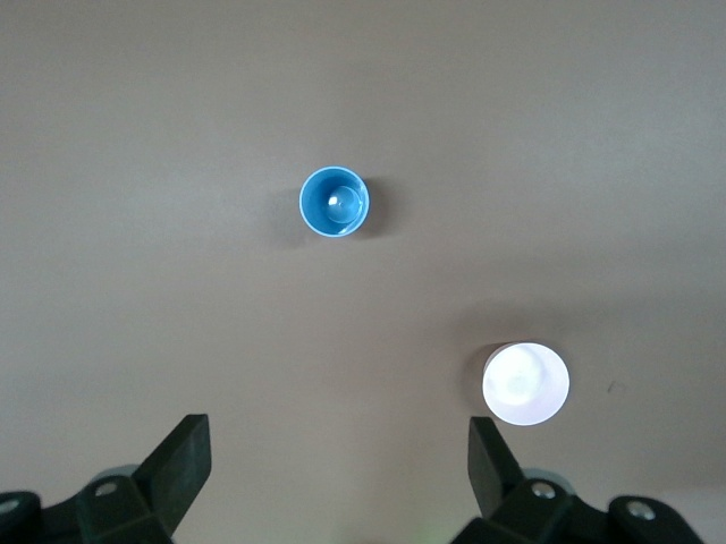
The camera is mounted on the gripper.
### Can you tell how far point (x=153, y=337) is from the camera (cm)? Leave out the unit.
66

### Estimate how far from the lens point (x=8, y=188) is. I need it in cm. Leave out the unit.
64

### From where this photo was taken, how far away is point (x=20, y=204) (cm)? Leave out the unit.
64

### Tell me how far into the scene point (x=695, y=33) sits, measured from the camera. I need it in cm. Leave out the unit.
58

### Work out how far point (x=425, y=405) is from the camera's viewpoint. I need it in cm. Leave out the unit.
66

